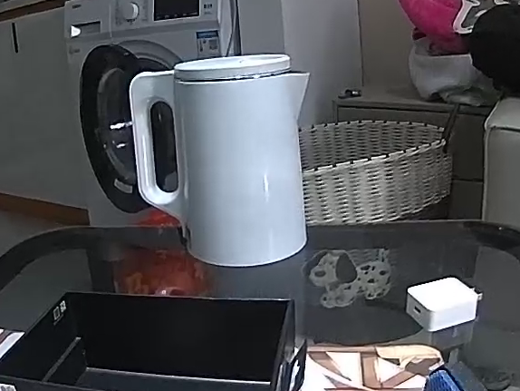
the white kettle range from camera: 60.1 centimeters
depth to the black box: 42.0 centimeters
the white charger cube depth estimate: 44.6 centimeters
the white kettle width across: 19.5 centimeters
